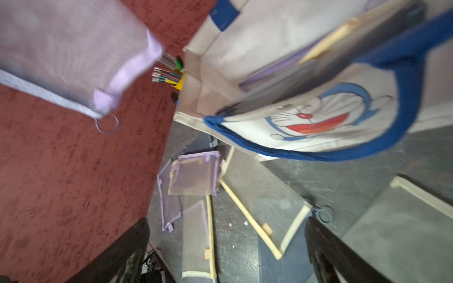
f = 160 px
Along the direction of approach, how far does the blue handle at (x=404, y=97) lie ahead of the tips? 5.7 cm
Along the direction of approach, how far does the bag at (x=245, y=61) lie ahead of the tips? 28.3 cm
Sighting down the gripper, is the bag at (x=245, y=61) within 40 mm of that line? nope
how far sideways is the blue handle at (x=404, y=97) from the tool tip right: 13.4 cm
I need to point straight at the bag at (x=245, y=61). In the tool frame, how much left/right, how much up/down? right: 4.0 cm / up: 7.5 cm
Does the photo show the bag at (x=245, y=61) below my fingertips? nope
